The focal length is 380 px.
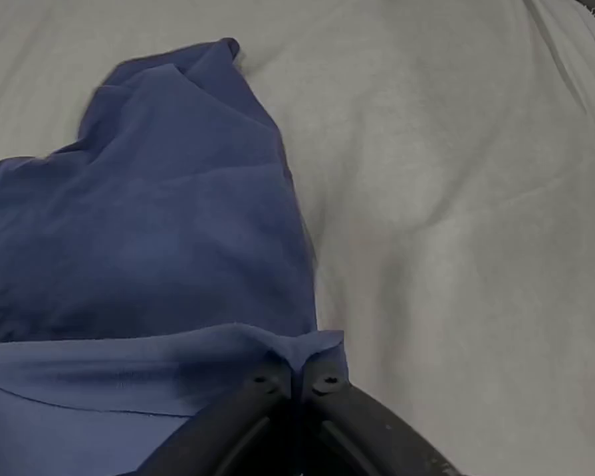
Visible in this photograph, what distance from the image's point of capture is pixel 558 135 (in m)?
0.283

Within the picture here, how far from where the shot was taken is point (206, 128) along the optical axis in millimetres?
274

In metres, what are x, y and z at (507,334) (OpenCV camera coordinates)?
(0.138, 0.067, 0.221)

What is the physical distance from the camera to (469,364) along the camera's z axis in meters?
0.216

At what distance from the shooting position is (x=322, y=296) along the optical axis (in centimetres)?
24.0

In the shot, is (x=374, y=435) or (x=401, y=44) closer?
(x=374, y=435)

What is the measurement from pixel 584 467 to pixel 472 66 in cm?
36.6

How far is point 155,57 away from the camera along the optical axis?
0.340 metres

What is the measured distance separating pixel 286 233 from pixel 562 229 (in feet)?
0.699

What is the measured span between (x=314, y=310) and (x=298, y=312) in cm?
1.1

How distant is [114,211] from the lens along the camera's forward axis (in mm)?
258

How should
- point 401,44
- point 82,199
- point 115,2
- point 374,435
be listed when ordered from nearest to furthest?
point 374,435 → point 82,199 → point 401,44 → point 115,2

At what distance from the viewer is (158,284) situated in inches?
9.16

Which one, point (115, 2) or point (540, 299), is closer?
point (540, 299)

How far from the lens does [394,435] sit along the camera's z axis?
7.1cm

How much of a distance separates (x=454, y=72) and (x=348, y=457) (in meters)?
0.360

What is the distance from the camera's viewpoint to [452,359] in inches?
8.59

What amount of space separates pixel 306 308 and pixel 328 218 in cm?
6.9

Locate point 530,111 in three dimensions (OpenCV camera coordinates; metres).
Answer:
(0.221, -0.114, 0.297)

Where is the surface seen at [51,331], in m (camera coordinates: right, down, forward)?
(-0.167, 0.068, 0.219)

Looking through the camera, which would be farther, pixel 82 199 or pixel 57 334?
pixel 82 199

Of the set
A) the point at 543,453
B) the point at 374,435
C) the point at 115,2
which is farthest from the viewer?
the point at 115,2

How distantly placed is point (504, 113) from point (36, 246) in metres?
0.414
